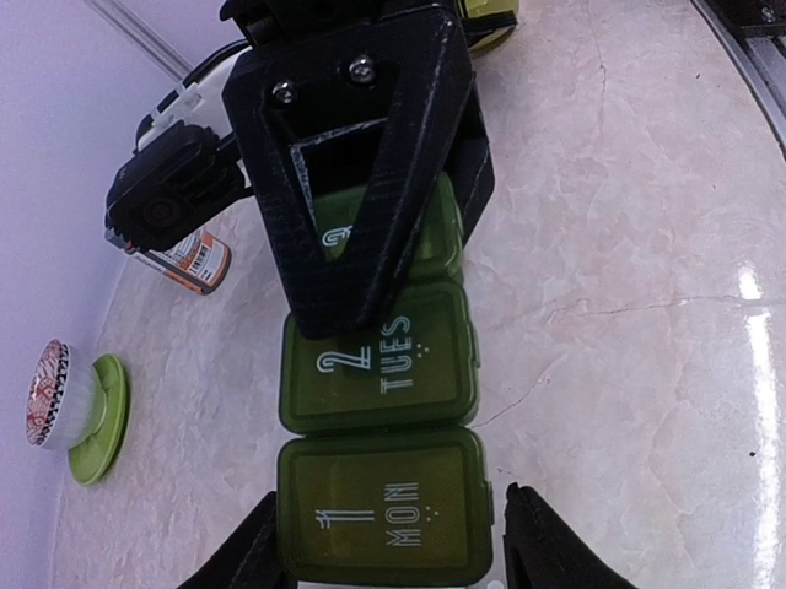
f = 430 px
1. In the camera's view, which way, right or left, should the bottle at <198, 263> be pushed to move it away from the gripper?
left
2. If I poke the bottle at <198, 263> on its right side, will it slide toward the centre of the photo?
no
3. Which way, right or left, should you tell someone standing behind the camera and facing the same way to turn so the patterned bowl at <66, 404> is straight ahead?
left
